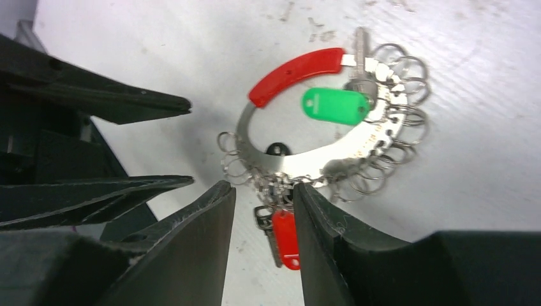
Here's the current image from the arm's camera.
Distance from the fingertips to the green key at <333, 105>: 7.9 cm.
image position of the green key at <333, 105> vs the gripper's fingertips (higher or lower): Higher.
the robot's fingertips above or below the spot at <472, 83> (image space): Below.
